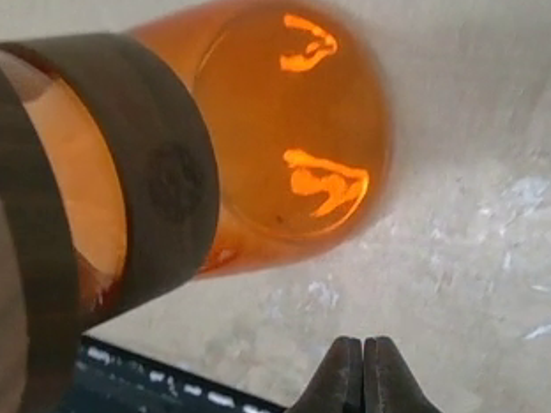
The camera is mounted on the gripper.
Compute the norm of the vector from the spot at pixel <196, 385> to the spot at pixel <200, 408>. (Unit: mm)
Best guess: 10mm.

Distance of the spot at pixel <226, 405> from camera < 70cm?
Yep

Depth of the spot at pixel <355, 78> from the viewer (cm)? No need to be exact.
I'd estimate 24cm.

